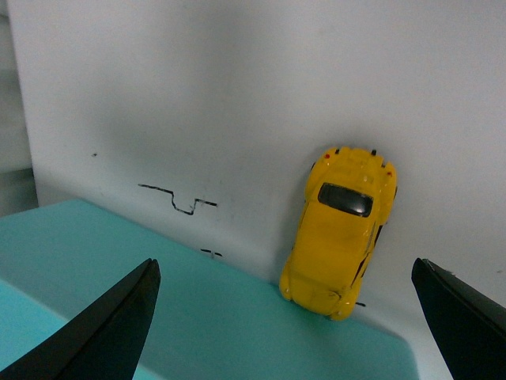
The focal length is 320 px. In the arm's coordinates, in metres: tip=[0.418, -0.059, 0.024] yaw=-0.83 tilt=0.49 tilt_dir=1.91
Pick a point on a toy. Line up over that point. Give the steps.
Toy: pixel (342, 229)
Where the gripper would land: (327, 199)
Offset right in the image ≈ 0.010 m
Offset up in the image ≈ -0.012 m
Image right, in the arm's axes = (cos(yaw), sin(yaw)) = (cos(-0.83), sin(-0.83)) = (0.675, -0.738)
Image up, in the arm's axes = (-sin(yaw), cos(yaw)) = (0.738, 0.675)
Move = offset right * image right + offset up * image up = 0.010 * (0.675, -0.738) + (-0.012) * (0.738, 0.675) = (-0.002, -0.015) m
Goal = tip + move = (0.418, -0.059) + (-0.002, -0.015) = (0.416, -0.074) m
Length of the move = sqrt((-0.002)^2 + (-0.015)^2) = 0.015 m
Lined up before the move (within 0.02 m)? 0.015 < 0.02, so yes
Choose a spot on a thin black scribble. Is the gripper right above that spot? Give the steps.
Thin black scribble: pixel (173, 203)
Where the gripper would land: (327, 199)
Offset right in the image ≈ -0.120 m
Offset up in the image ≈ -0.034 m
Image right, in the arm's axes = (cos(yaw), sin(yaw)) = (cos(-0.83), sin(-0.83)) = (0.675, -0.738)
Image up, in the arm's axes = (-sin(yaw), cos(yaw)) = (0.738, 0.675)
Move = offset right * image right + offset up * image up = -0.120 * (0.675, -0.738) + (-0.034) * (0.738, 0.675) = (-0.106, 0.066) m
Goal = tip + move = (0.418, -0.059) + (-0.106, 0.066) = (0.312, 0.007) m
Length of the move = sqrt((-0.106)^2 + 0.066^2) = 0.125 m
Lined up (within 0.02 m)? 0.125 >= 0.02, so no
